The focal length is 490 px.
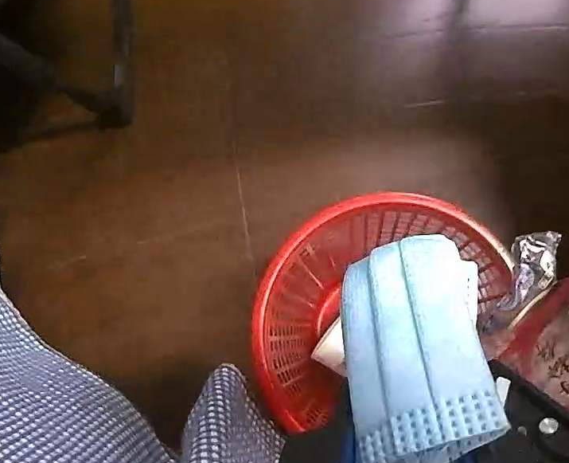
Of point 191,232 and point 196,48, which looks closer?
point 191,232

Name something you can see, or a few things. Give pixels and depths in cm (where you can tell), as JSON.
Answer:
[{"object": "red mesh basket", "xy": [298, 309]}, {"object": "folded light-blue face mask", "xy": [417, 349], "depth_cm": 10.1}, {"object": "small white scrap", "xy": [329, 349]}]

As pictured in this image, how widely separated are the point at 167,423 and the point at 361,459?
480 millimetres

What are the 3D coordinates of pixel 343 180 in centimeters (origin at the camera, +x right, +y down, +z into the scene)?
(6.6, -5.8, 55.1)

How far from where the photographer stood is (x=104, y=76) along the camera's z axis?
61.1cm

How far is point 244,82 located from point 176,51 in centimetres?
11.2

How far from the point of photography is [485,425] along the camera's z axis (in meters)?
0.08

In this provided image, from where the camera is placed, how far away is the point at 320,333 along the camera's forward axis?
1.559 ft

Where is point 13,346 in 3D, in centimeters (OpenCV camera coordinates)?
(-22.8, 8.5, 35.2)

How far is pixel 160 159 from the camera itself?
580 mm

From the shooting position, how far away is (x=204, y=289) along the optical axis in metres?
0.54

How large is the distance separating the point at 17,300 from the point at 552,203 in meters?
0.68

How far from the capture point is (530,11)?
0.58m

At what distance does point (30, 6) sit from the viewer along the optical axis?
663mm

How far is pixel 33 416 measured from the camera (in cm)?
27.4

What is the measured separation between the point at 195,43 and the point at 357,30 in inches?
8.31

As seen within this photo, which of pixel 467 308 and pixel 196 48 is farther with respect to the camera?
pixel 196 48

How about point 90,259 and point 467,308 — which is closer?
point 467,308
